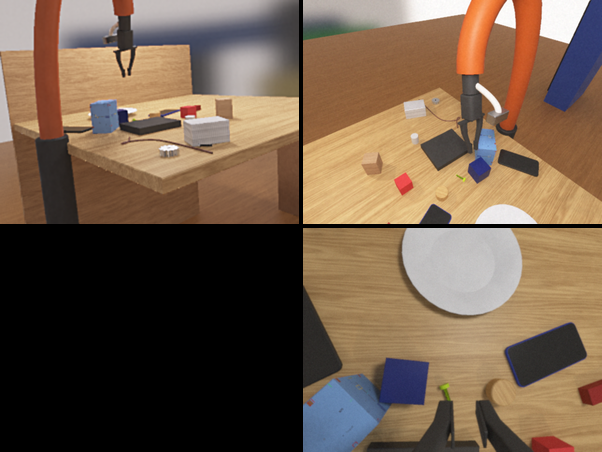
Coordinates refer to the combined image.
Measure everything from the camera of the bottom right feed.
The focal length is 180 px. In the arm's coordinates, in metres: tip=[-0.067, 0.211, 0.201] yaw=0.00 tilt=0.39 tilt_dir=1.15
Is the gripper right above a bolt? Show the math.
Bolt: pixel (445, 390)
Where the gripper would land: (437, 381)
Gap right in the image ≈ 0.011 m
Gap up in the image ≈ -0.013 m
Image right, in the arm's axes = (cos(yaw), sin(yaw)) = (cos(0.00), sin(0.00)) = (1.000, 0.000)
Image up, in the arm's axes = (-sin(yaw), cos(yaw)) = (0.000, 1.000)
Move = gap right × image right + gap up × image up = 0.011 × (1.000, 0.000) + (-0.013) × (0.000, 1.000) = (0.011, -0.013) m
Target = tip + move = (-0.067, 0.211) + (0.011, -0.013) = (-0.056, 0.198) m
Length of the move = √(0.011² + (-0.013)²) = 0.017 m
Lined up (within 0.02 m)? 0.017 < 0.02, so yes
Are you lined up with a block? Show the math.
Block: pixel (404, 381)
Where the gripper would land: (437, 381)
Gap right in the image ≈ -0.045 m
Gap up in the image ≈ 0.006 m
Image right, in the arm's axes = (cos(yaw), sin(yaw)) = (cos(0.00), sin(0.00)) = (1.000, 0.000)
Image up, in the arm's axes = (-sin(yaw), cos(yaw)) = (0.000, 1.000)
Move = gap right × image right + gap up × image up = -0.045 × (1.000, 0.000) + 0.006 × (0.000, 1.000) = (-0.045, 0.006) m
Target = tip + move = (-0.067, 0.211) + (-0.045, 0.006) = (-0.112, 0.217) m
Length of the move = √((-0.045)² + 0.006²) = 0.045 m
Lined up (within 0.02 m)? 0.045 ≥ 0.02, so no
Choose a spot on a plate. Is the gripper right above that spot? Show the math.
Plate: pixel (463, 266)
Where the gripper would land: (437, 381)
Gap right in the image ≈ 0.042 m
Gap up in the image ≈ 0.188 m
Image right, in the arm's axes = (cos(yaw), sin(yaw)) = (cos(0.00), sin(0.00)) = (1.000, 0.000)
Image up, in the arm's axes = (-sin(yaw), cos(yaw)) = (0.000, 1.000)
Move = gap right × image right + gap up × image up = 0.042 × (1.000, 0.000) + 0.188 × (0.000, 1.000) = (0.042, 0.188) m
Target = tip + move = (-0.067, 0.211) + (0.042, 0.188) = (-0.025, 0.399) m
Length of the move = √(0.042² + 0.188²) = 0.193 m
Lined up (within 0.02 m)? 0.193 ≥ 0.02, so no
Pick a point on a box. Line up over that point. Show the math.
Box: pixel (341, 415)
Where the gripper would land: (437, 381)
Gap right in the image ≈ -0.097 m
Gap up in the image ≈ -0.019 m
Image right, in the arm's axes = (cos(yaw), sin(yaw)) = (cos(0.00), sin(0.00)) = (1.000, 0.000)
Image up, in the arm's axes = (-sin(yaw), cos(yaw)) = (0.000, 1.000)
Move = gap right × image right + gap up × image up = -0.097 × (1.000, 0.000) + (-0.019) × (0.000, 1.000) = (-0.097, -0.019) m
Target = tip + move = (-0.067, 0.211) + (-0.097, -0.019) = (-0.164, 0.192) m
Length of the move = √((-0.097)² + (-0.019)²) = 0.099 m
Lined up before moving (within 0.02 m)? 0.099 ≥ 0.02, so no
